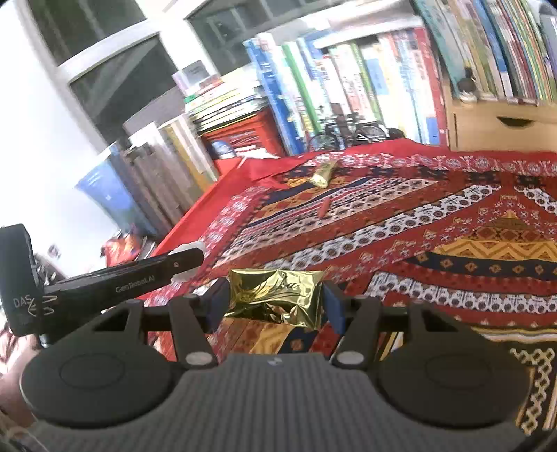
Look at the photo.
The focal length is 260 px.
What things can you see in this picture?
I can see a black gripper, a shiny gold wrapper, a patterned cloth, books, a pair of glasses and a few small scraps.
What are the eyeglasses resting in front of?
A row of upright books
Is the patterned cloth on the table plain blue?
No, the cloth is mostly red and dark brown with patterned bands.
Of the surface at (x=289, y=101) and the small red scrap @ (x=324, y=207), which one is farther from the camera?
The surface at (x=289, y=101).
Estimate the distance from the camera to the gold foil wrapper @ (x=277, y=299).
About 128 mm.
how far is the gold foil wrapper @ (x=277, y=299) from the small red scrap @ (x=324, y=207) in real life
About 303 mm.
